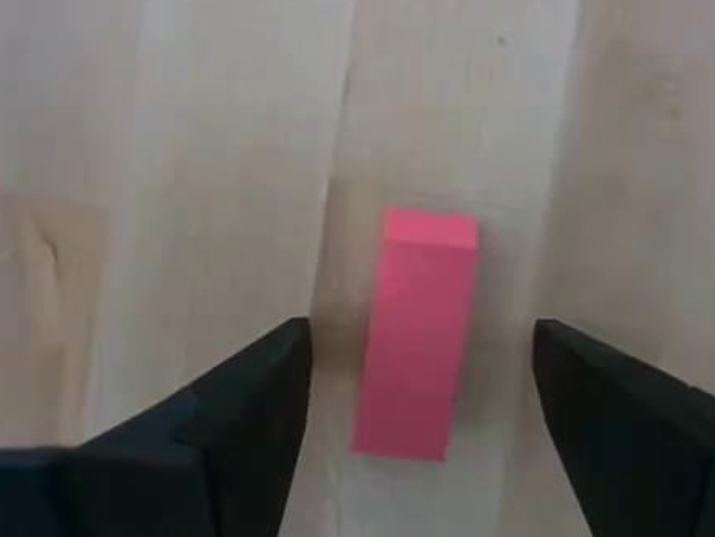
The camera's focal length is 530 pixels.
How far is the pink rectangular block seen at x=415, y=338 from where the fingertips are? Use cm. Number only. 0.8
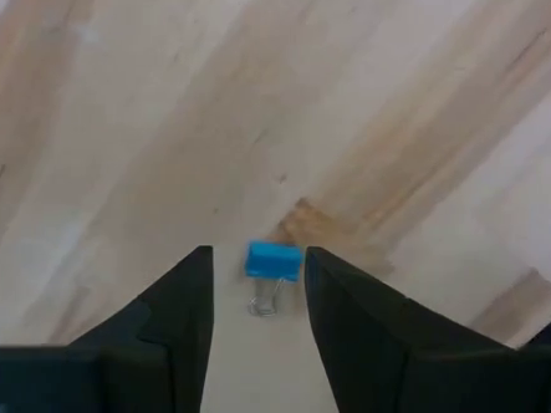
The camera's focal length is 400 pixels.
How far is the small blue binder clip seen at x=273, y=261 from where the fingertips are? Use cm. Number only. 1.6
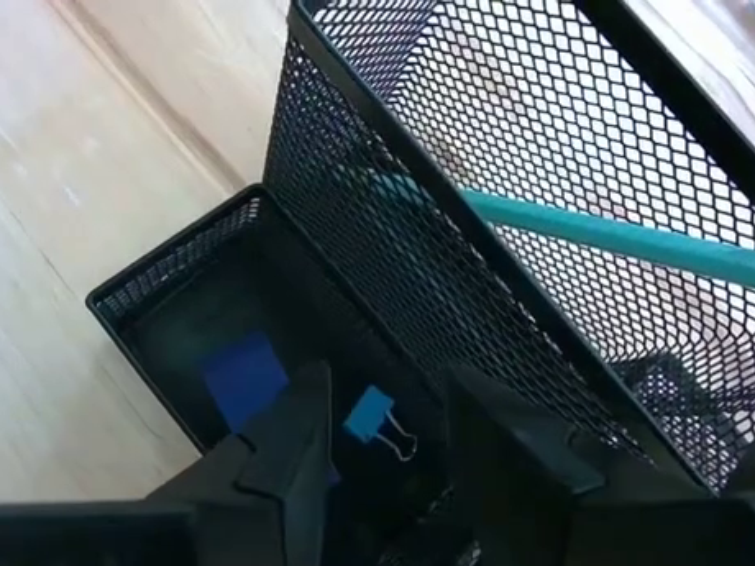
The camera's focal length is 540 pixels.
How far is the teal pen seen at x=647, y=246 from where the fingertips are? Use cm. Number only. 5.8
